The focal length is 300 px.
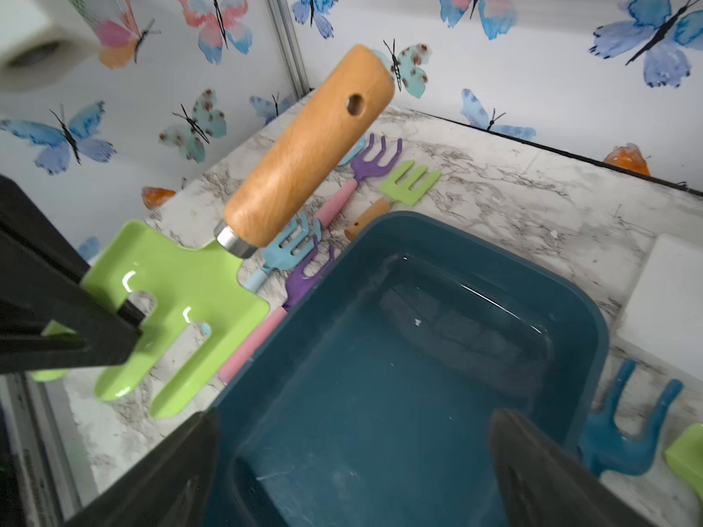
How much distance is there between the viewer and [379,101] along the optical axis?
0.100m

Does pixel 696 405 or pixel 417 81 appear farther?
pixel 417 81

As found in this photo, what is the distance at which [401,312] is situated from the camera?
357mm

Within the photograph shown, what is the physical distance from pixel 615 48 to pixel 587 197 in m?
0.166

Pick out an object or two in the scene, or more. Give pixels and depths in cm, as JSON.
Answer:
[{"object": "teal fork", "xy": [620, 438], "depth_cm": 25.9}, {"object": "dark teal box", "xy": [424, 364], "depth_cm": 32.1}]

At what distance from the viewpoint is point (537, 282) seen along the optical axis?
290mm

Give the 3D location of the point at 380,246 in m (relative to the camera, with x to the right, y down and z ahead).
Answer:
(0.037, -0.020, 0.370)

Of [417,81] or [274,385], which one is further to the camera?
[417,81]

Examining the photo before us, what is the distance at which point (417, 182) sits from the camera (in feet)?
1.565

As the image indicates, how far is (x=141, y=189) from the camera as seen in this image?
0.581 m

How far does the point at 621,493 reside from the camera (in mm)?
246

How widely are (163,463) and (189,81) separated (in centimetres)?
67.5

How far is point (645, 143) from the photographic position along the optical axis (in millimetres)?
401

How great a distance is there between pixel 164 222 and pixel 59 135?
0.190 meters

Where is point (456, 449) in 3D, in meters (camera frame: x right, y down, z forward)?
(0.097, 0.160, 0.275)

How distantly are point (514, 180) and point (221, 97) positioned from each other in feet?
1.927

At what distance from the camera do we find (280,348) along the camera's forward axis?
308mm

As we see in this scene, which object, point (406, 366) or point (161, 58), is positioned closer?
point (406, 366)
